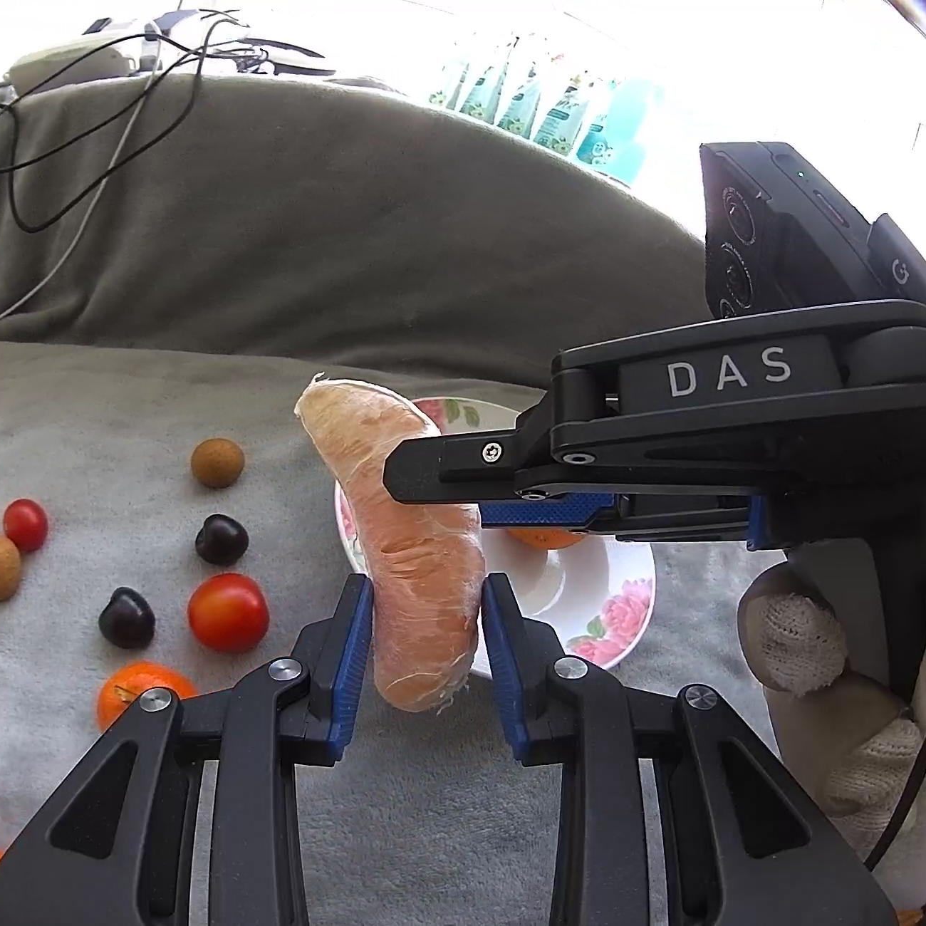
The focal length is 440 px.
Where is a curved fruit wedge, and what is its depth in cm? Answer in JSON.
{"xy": [416, 542], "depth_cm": 12.2}
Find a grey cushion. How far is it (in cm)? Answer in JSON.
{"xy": [295, 236], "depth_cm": 25.8}
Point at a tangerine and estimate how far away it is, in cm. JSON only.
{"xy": [140, 676], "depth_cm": 11.1}
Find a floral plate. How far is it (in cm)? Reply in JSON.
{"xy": [622, 613], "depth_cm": 20.0}
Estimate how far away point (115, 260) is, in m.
0.231
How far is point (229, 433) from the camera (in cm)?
23.1
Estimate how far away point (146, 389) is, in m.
0.229
